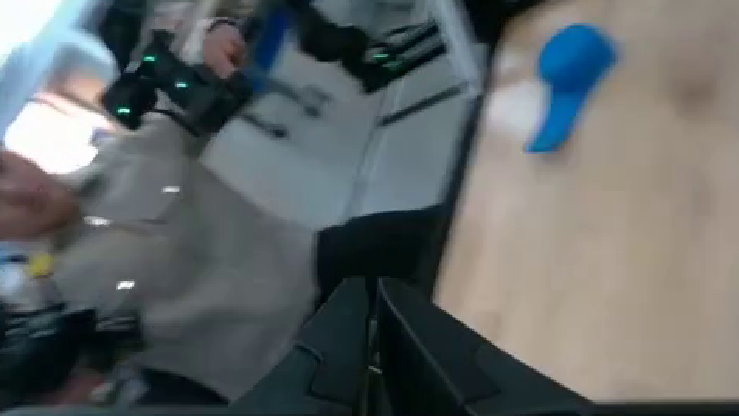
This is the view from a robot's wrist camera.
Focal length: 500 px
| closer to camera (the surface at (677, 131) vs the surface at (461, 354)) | the surface at (461, 354) |
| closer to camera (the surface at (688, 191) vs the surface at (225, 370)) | the surface at (688, 191) |
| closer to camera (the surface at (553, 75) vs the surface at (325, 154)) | the surface at (553, 75) |
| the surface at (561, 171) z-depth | 45 cm |
